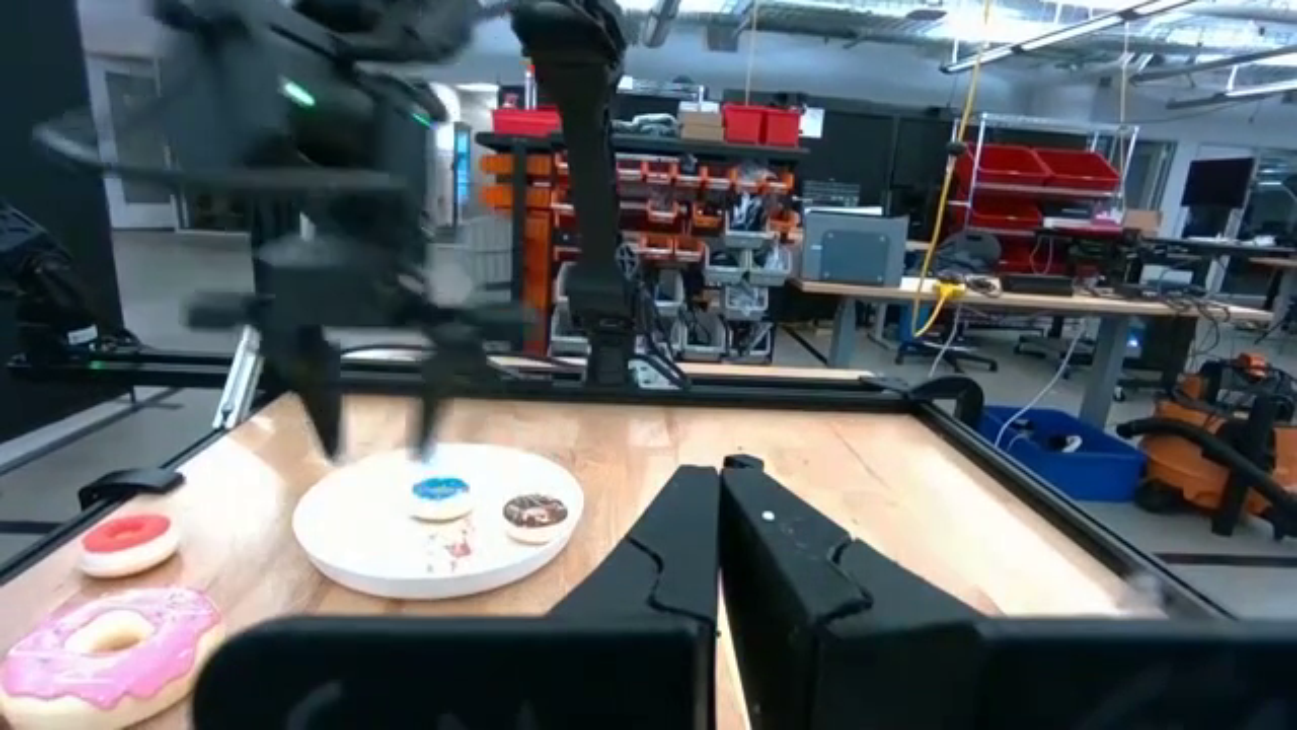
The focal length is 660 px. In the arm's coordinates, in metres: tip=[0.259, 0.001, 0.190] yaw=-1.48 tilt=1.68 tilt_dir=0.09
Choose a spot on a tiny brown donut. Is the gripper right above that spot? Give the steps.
Tiny brown donut: pixel (531, 516)
Going straight down, the gripper lands: below the image
Offset right in the image ≈ -0.085 m
Offset up in the image ≈ 0.321 m
Image right, in the arm's axes = (cos(yaw), sin(yaw)) = (cos(-1.48), sin(-1.48)) = (0.091, -0.996)
Image up, in the arm's axes = (-sin(yaw), cos(yaw)) = (0.996, 0.091)
Move = offset right × image right + offset up × image up = -0.085 × (0.091, -0.996) + 0.321 × (0.996, 0.091) = (0.312, 0.114) m
New position = tip + move = (0.259, 0.001) + (0.312, 0.114) = (0.571, 0.115) m
Length of the move = √(0.312² + 0.114²) = 0.332 m
Lined up (within 0.02 m)? 0.332 ≥ 0.02, so no
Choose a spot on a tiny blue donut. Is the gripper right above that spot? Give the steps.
Tiny blue donut: pixel (440, 493)
Going straight down, the gripper lands: below the image
Offset right in the image ≈ -0.155 m
Offset up in the image ≈ 0.337 m
Image right, in the arm's axes = (cos(yaw), sin(yaw)) = (cos(-1.48), sin(-1.48)) = (0.091, -0.996)
Image up, in the arm's axes = (-sin(yaw), cos(yaw)) = (0.996, 0.091)
Move = offset right × image right + offset up × image up = -0.155 × (0.091, -0.996) + 0.337 × (0.996, 0.091) = (0.322, 0.185) m
New position = tip + move = (0.259, 0.001) + (0.322, 0.185) = (0.581, 0.186) m
Length of the move = √(0.322² + 0.185²) = 0.371 m
Lined up (within 0.02 m)? 0.371 ≥ 0.02, so no
